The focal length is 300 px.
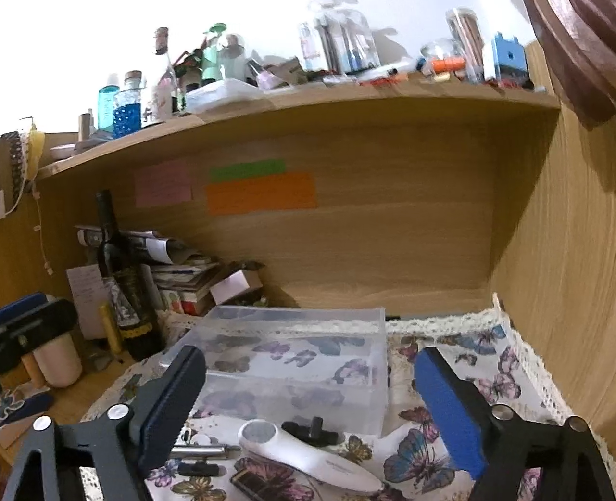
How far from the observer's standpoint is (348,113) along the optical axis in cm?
32.8

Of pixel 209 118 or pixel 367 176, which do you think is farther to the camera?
pixel 367 176

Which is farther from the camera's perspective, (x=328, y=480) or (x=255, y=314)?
(x=255, y=314)

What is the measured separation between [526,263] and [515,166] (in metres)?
0.140

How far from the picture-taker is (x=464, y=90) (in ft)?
0.756

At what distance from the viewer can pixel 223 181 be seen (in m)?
0.520

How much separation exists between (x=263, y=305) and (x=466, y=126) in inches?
18.31

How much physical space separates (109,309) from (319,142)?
0.472 meters

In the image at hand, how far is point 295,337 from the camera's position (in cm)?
46.5

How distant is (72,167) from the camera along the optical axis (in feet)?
1.073

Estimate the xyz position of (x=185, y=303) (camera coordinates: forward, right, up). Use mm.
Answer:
(474, -210, -89)

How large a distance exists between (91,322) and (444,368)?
601 millimetres

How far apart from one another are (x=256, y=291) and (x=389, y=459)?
0.372m

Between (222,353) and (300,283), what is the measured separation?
0.637ft

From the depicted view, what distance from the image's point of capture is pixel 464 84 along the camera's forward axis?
9.00 inches

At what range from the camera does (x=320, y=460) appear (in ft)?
0.704

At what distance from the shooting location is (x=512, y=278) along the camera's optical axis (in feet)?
1.233

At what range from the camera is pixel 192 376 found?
0.297 ft

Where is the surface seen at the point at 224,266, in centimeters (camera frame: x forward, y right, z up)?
(54.8, -15.9, -2.9)

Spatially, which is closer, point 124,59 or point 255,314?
point 255,314

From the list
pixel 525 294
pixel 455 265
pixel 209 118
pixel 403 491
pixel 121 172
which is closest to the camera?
pixel 403 491

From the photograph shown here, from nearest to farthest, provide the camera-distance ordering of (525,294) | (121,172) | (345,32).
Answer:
(525,294), (345,32), (121,172)

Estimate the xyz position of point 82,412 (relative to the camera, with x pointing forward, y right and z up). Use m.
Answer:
(0.290, -0.330, -0.227)
